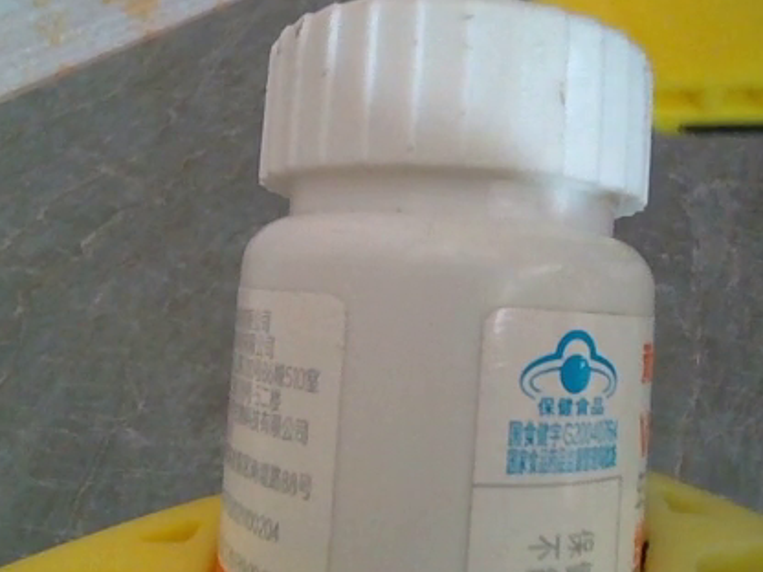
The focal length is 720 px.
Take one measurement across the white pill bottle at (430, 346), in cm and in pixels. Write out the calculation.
Actual size ≈ 4.1 cm
Edges: (234, 333), (652, 362)
Apparent size = √((652 - 234)² + (362 - 333)²) = 419 px
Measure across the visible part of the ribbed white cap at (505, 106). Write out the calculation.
Actual size ≈ 3.9 cm
Edges: (268, 83), (652, 121)
Apparent size = √((652 - 268)² + (121 - 83)²) = 386 px
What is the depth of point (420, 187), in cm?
6.4
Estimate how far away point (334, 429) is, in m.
0.062
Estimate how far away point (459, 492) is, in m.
0.059
